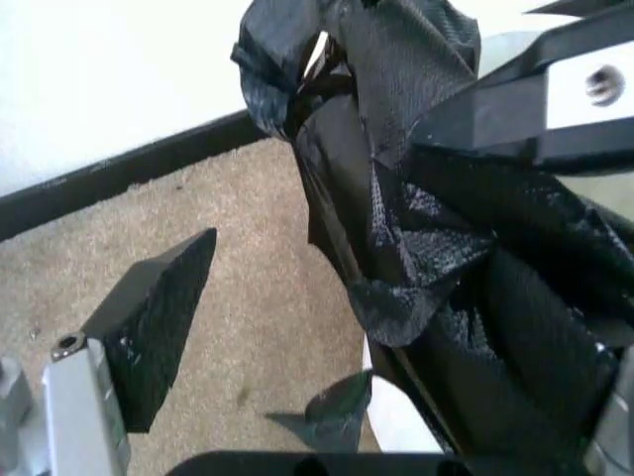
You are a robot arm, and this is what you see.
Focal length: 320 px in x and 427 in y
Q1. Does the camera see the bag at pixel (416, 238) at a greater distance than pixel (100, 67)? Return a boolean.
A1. False

